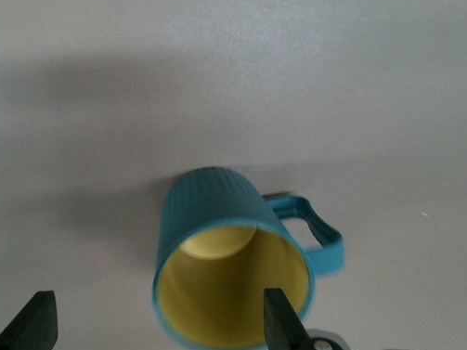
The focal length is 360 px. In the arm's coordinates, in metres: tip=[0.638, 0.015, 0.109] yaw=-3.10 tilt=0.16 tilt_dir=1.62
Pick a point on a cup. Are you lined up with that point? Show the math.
Cup: at (226, 249)
Where the gripper would land: (162, 273)
Offset right in the image ~ 0.043 m
Offset up in the image ~ -0.032 m (measured parallel to the ground, though from here the point appears above the landing spot)
Image right, in the arm's axes = (cos(yaw), sin(yaw)) = (cos(-3.10), sin(-3.10)) = (-0.999, -0.042)
Image up, in the arm's axes = (-sin(yaw), cos(yaw)) = (0.042, -0.999)
Move = offset right * image right + offset up * image up = 0.043 * (-0.999, -0.042) + (-0.032) * (0.042, -0.999) = (-0.044, 0.030) m
Target = tip + move = (0.638, 0.015) + (-0.044, 0.030) = (0.594, 0.045) m
Distance to move = sqrt((-0.044)**2 + 0.030**2) = 0.053 m
Lined up (within 0.02 m)? 0.053 >= 0.02, so no
